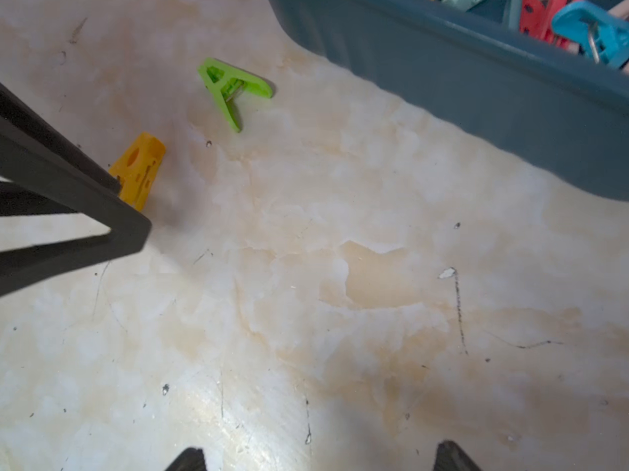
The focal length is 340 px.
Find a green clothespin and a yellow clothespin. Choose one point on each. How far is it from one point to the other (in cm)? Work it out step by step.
Green clothespin: pixel (227, 80), depth ≈ 18.7 cm
Yellow clothespin: pixel (137, 165), depth ≈ 18.2 cm
Difference in the image plane ≈ 6.6 cm
Depth difference = 18.7 - 18.2 = 0.5 cm
Straight-line distance = sqrt(difference in the image plane^2 + depth difference^2) = sqrt(6.6^2 + 0.5^2) = 6.6 cm
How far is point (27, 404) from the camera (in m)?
0.185
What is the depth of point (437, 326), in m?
0.148
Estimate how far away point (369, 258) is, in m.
0.160
